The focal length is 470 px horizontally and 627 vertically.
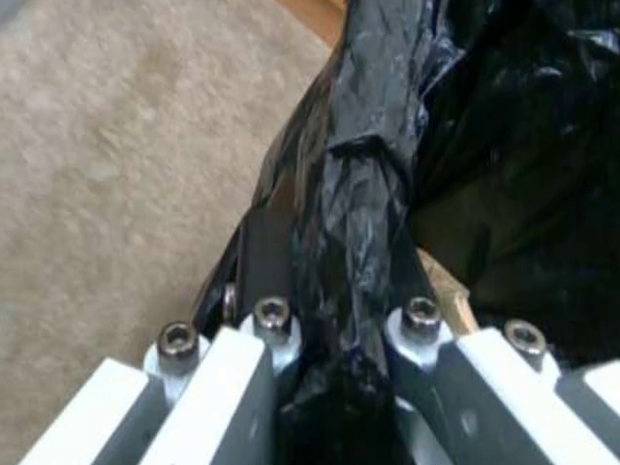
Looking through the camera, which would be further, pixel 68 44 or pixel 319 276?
pixel 68 44

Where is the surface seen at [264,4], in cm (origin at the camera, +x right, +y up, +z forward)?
(-6.7, 25.4, 68.7)

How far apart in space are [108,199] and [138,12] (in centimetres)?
21.0

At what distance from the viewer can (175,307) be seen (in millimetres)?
426

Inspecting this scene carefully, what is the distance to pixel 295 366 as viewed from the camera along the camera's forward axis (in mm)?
94

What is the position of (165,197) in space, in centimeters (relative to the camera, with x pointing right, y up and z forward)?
(-14.6, 2.7, 46.8)

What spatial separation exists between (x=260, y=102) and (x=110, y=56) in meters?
0.184

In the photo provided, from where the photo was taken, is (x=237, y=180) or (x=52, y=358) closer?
(x=52, y=358)

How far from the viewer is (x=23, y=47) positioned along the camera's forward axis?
0.446 m

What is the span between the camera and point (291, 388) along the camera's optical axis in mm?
95

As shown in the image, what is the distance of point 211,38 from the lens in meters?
0.600

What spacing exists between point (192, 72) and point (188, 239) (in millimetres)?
178

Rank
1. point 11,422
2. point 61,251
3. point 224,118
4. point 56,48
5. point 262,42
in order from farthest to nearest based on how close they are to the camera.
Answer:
1. point 262,42
2. point 224,118
3. point 56,48
4. point 61,251
5. point 11,422

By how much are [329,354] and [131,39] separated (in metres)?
0.517

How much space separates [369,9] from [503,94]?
0.083 m

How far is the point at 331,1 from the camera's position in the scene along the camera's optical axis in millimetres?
679

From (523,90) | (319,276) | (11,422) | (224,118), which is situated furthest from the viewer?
(224,118)

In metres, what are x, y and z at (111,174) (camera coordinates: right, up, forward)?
(-0.193, 0.042, 0.446)

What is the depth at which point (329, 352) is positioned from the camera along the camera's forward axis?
9.1 cm

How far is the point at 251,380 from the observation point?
0.268ft

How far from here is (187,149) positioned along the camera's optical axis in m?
0.506

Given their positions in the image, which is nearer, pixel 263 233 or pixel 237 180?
pixel 263 233

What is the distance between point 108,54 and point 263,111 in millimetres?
193
